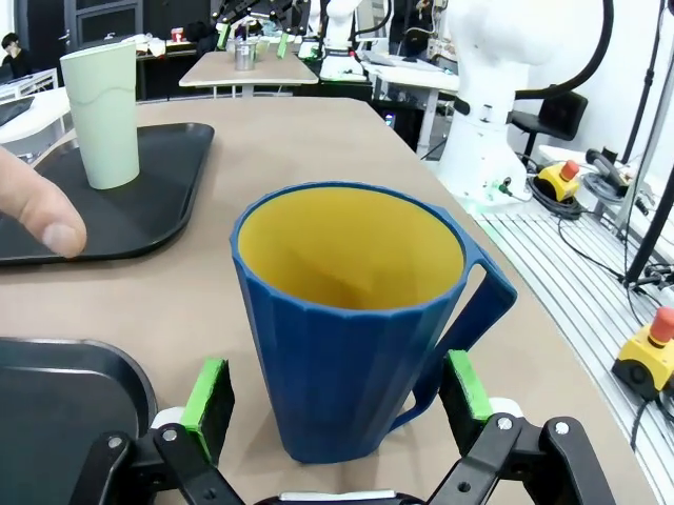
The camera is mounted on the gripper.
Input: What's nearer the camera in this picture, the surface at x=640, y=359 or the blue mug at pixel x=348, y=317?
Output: The blue mug at pixel x=348, y=317 sits closer.
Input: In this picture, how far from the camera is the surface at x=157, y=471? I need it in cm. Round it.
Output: Somewhere near 9 centimetres.
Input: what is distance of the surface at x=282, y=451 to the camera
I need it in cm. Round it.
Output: The camera is 17 centimetres from the surface at x=282, y=451.
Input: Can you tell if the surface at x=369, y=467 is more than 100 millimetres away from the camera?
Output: Yes
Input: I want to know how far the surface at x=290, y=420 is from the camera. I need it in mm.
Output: Roughly 139 millimetres.
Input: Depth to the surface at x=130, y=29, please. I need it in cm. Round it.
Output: The depth is 341 centimetres.
